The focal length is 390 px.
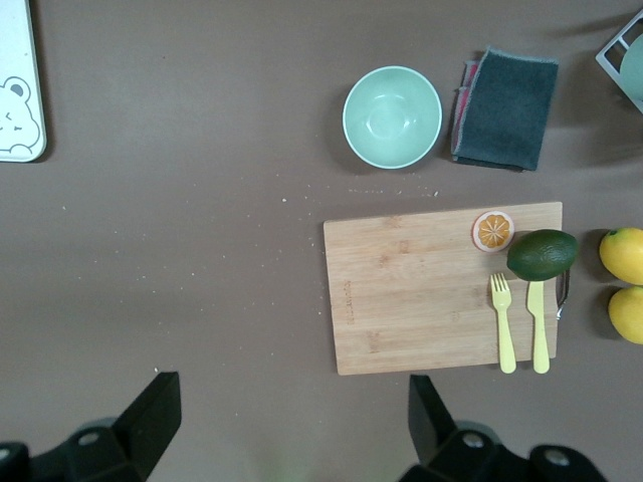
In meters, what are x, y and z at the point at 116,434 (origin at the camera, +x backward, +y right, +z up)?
(-0.113, -0.061, -0.056)

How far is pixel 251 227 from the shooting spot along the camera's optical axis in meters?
0.555

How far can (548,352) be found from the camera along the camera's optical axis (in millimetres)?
569

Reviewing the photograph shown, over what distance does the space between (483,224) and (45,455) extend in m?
0.521

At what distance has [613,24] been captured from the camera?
1.598 feet

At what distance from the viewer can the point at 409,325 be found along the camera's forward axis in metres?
0.567

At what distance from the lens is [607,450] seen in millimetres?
619

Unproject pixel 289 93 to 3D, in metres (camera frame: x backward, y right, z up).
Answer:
(-0.515, -0.045, 0.198)

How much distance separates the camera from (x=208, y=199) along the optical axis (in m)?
0.548

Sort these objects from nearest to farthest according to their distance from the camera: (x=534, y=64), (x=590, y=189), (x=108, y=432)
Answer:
1. (x=108, y=432)
2. (x=534, y=64)
3. (x=590, y=189)

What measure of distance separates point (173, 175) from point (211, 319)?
0.220 m

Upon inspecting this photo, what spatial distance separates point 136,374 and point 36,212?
0.284 metres

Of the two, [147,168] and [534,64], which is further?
[147,168]

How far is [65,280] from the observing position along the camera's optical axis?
0.579m

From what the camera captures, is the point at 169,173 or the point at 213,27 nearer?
the point at 213,27

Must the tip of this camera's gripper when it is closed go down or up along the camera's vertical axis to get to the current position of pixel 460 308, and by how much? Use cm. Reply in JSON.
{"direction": "down", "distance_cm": 3.6}

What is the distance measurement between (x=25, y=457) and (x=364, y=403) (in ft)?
1.847

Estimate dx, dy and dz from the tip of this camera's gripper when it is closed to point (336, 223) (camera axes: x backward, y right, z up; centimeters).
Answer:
(-37.6, 2.7, 8.6)

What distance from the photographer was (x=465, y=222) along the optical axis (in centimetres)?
53.2

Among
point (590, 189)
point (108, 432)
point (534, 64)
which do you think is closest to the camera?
point (108, 432)

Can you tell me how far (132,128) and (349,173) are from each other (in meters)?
0.304

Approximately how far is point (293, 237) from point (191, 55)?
0.277 meters

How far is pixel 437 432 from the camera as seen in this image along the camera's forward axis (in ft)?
0.372

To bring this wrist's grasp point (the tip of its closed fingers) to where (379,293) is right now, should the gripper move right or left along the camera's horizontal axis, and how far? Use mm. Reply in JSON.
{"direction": "right", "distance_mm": 90}

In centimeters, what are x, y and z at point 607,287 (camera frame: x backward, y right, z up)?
(-56.1, 41.3, -6.6)

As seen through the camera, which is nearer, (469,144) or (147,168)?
(469,144)

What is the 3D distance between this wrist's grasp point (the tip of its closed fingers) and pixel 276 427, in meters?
0.527
